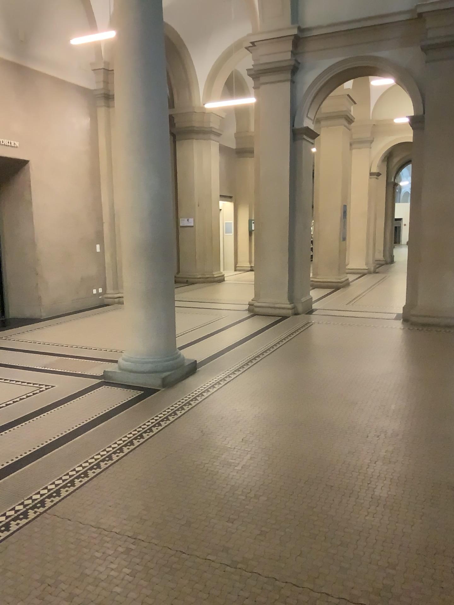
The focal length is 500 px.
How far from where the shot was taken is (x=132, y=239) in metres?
4.93

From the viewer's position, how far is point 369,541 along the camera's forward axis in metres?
2.48

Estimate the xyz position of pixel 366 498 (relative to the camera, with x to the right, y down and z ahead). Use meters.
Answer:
(0.80, 1.16, 2.86)

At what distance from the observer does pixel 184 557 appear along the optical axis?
2.37 m

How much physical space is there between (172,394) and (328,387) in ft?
4.80

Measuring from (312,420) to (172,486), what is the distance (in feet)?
4.60

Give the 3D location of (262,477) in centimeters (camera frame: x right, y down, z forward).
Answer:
(23, 112, 310)

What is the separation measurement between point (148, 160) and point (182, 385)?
224 cm

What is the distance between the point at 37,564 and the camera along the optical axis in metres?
2.33

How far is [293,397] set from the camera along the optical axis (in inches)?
178

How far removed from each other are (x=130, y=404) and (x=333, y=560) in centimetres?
249

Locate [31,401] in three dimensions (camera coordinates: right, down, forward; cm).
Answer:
(-172, 93, 442)

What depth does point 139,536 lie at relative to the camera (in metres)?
2.54

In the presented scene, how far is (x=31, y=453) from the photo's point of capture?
3.44 metres

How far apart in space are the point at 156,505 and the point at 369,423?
73.5 inches

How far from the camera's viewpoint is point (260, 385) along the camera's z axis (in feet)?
16.0

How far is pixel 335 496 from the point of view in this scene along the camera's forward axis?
2883mm

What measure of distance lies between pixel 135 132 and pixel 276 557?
3.97 metres
